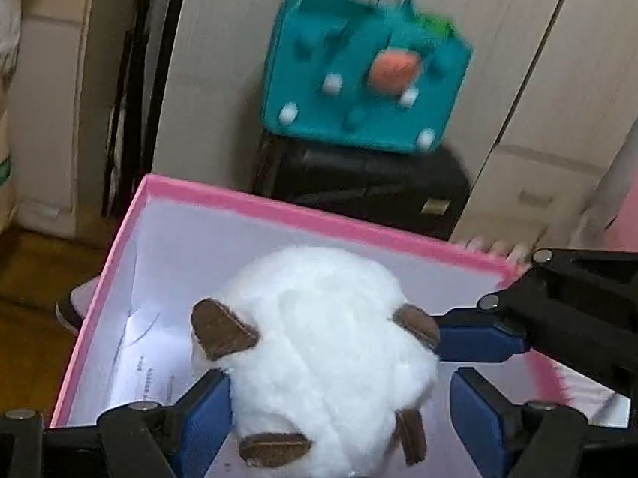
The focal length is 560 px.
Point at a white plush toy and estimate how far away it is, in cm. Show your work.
Position in the image: (321, 345)
Endpoints: (283, 249), (371, 476)
Span in the image = √((371 − 283)² + (476 − 249)²) = 243 px
Actual span ≈ 7.0 cm
Distance = focal length × actual span / span in the image = 560 × 7.0 / 243 = 16.1 cm
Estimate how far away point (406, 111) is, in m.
0.868
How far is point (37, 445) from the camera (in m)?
0.079
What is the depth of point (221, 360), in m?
0.148
